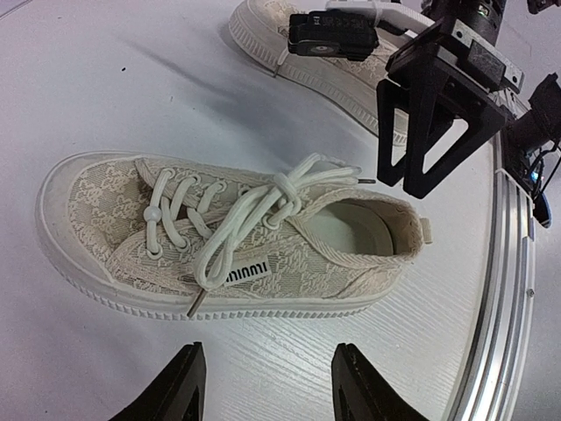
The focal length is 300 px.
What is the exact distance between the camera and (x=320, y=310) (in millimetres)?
176

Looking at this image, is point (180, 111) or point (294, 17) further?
point (180, 111)

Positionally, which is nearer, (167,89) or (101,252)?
(101,252)

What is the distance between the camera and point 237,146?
24.8 centimetres

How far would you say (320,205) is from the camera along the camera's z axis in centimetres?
16.1

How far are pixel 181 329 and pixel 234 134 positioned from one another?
16.2 cm

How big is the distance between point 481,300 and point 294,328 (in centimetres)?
21.8

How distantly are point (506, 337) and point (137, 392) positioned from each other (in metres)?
0.347

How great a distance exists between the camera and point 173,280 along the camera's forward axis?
0.144 metres

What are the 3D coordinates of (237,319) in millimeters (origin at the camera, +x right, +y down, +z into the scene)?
(-23, 76, 189)

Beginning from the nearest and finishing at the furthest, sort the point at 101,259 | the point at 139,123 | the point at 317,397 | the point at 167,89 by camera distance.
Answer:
1. the point at 101,259
2. the point at 317,397
3. the point at 139,123
4. the point at 167,89

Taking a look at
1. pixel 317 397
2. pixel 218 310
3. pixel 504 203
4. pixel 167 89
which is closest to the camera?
pixel 218 310

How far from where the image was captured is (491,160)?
372 mm

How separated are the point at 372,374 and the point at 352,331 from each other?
0.488ft

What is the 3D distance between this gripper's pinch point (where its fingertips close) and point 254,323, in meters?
0.102

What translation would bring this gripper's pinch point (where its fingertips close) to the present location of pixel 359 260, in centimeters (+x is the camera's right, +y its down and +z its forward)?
(4.4, -2.4, 5.4)

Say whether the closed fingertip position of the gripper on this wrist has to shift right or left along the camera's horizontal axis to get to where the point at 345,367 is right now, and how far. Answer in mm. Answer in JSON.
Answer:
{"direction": "right", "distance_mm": 22}

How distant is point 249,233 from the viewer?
0.476ft

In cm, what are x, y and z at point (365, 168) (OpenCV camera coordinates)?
(9.0, -3.5, 27.8)

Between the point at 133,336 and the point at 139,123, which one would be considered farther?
the point at 139,123

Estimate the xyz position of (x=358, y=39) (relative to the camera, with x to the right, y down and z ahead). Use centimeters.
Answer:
(5.2, -9.9, 15.5)

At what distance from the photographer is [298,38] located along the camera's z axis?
158 millimetres

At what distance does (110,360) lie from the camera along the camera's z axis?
0.154 meters

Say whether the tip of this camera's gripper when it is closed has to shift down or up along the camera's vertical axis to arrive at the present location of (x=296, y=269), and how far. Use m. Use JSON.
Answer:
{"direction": "up", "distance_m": 0.020}

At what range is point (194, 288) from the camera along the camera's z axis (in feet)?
0.475

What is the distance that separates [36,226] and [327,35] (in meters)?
0.236

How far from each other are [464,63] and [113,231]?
8.78 inches
